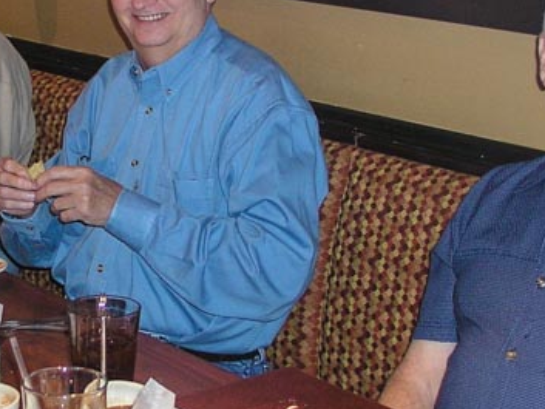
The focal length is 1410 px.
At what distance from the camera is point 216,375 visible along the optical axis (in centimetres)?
209

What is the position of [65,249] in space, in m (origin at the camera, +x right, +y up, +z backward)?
(-0.43, -0.09, -2.96)

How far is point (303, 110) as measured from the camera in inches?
109

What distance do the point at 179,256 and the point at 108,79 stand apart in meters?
0.63

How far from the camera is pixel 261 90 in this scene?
276 centimetres

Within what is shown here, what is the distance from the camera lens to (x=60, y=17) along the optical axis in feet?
13.8

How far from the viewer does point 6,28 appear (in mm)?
4489

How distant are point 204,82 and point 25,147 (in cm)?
87

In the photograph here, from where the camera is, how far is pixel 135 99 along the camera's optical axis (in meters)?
2.96

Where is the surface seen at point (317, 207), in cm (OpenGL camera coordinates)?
(9, -1, -274)

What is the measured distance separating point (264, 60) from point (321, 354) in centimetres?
63

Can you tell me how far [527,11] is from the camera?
2741 millimetres

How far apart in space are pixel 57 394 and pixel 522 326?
2.57 ft

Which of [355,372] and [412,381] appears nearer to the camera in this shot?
[412,381]

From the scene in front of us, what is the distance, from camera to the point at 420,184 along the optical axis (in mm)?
2763

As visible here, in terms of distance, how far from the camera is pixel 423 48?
3022 mm

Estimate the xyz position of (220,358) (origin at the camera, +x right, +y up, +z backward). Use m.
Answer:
(-0.10, -0.30, -2.80)

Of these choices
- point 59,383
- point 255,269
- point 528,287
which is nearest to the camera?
point 59,383

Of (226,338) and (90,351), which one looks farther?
(226,338)

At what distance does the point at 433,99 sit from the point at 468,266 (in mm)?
755

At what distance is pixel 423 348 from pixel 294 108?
61 centimetres

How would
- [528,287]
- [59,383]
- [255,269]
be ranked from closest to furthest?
[59,383] → [528,287] → [255,269]

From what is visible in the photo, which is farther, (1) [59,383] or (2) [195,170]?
(2) [195,170]
